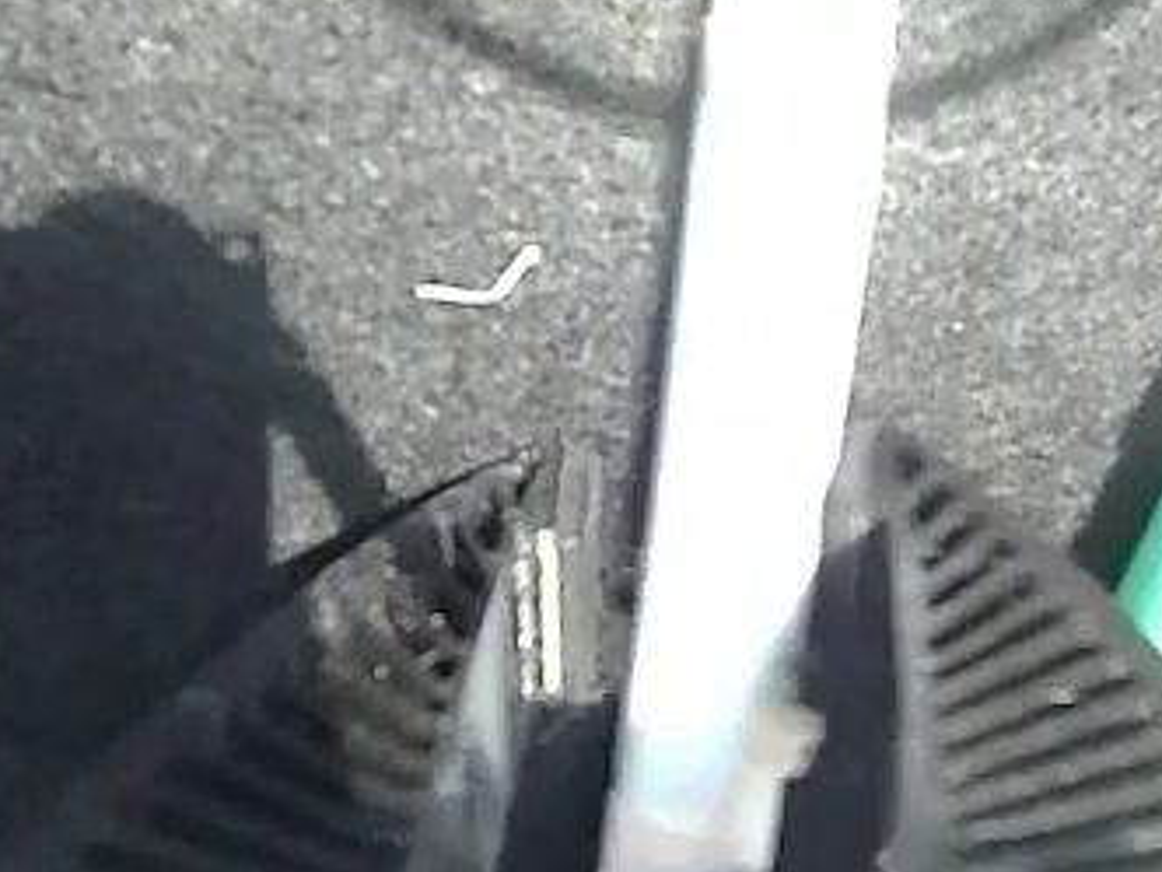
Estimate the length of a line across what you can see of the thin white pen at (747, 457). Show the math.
Real span ≈ 1.4 cm
Opposite edges: (652, 445), (833, 468)
Span in pixels = √((833 - 652)² + (468 - 445)²) = 182 px
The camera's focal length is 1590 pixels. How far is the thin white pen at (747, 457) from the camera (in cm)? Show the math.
Depth = focal length × real span / span in pixels = 1590 × 1.4 / 182 = 12.2 cm
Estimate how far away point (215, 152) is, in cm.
11.7
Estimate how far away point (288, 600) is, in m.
0.105
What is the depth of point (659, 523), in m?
0.119
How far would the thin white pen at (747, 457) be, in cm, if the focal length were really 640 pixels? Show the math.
Depth = focal length × real span / span in pixels = 640 × 1.4 / 182 = 4.9 cm
